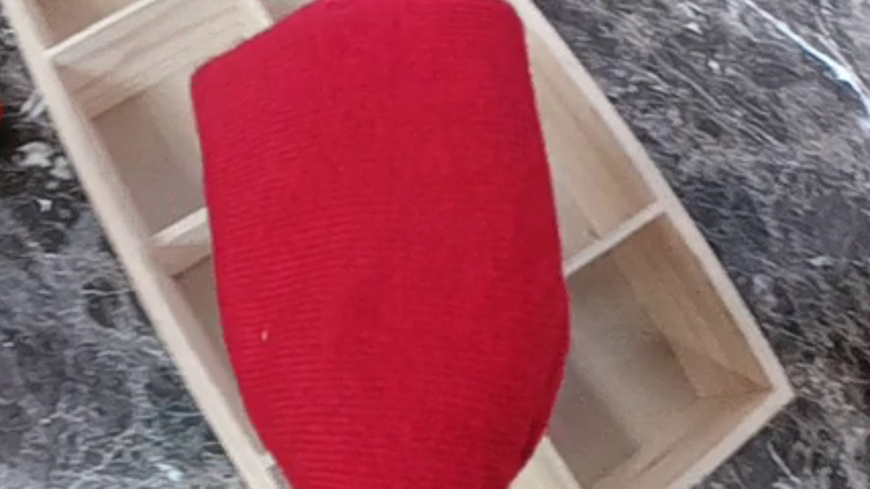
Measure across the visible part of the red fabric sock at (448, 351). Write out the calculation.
True size ≈ 3.2 cm
Edges: (240, 384), (567, 333)
Apparent size = √((567 - 240)² + (384 - 333)²) = 331 px
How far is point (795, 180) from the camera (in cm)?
28.2
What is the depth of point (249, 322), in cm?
6.7
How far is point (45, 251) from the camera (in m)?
0.248
